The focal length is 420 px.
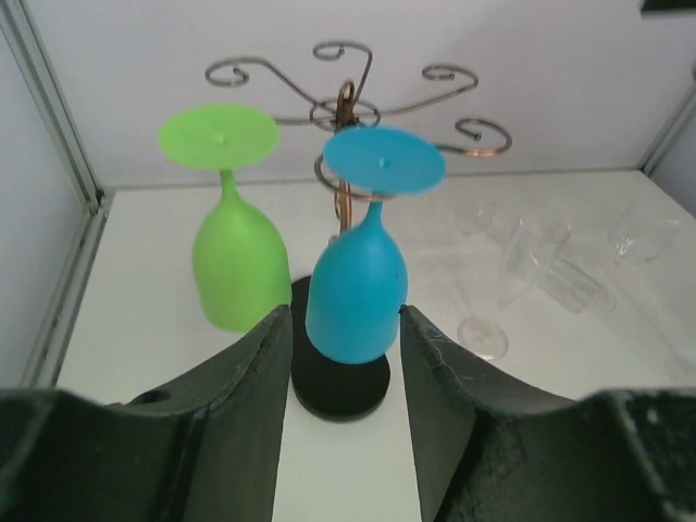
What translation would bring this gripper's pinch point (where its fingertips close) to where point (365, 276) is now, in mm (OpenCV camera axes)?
(13, -8, 151)

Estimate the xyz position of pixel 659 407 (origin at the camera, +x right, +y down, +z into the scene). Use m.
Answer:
(0.025, 0.012, 0.033)

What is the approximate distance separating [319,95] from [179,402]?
2.408 feet

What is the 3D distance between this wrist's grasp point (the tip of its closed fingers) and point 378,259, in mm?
153

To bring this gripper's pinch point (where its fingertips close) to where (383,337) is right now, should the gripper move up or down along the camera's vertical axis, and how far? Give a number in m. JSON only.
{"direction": "down", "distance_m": 0.041}

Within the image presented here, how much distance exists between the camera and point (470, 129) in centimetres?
83.5

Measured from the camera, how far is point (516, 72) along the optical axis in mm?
765

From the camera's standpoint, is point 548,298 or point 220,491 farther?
point 548,298

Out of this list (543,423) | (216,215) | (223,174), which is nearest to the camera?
(543,423)

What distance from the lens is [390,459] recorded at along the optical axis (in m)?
0.464

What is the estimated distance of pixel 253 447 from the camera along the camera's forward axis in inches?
3.45

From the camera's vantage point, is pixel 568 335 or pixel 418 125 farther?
pixel 418 125

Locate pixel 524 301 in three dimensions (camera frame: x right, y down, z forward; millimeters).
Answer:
(266, 61, 647)

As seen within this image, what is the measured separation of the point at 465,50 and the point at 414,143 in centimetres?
55.0

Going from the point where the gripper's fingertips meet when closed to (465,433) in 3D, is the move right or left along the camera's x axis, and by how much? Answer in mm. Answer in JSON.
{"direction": "right", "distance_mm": 20}

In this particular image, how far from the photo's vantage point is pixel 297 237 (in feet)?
2.315

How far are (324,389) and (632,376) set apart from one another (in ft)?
1.371

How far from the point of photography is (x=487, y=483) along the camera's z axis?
6.2cm

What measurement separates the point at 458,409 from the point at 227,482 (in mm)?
40

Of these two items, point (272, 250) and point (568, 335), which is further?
point (568, 335)

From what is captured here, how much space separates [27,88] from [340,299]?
60.8cm

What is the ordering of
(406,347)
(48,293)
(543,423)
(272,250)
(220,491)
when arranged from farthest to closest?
(48,293), (272,250), (406,347), (220,491), (543,423)

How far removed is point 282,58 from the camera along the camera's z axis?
2.216 feet

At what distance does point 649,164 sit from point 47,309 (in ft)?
4.019

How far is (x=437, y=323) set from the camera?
603 millimetres

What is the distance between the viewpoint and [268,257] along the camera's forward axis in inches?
13.10

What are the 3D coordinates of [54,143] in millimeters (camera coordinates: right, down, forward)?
(-471, -189, 664)
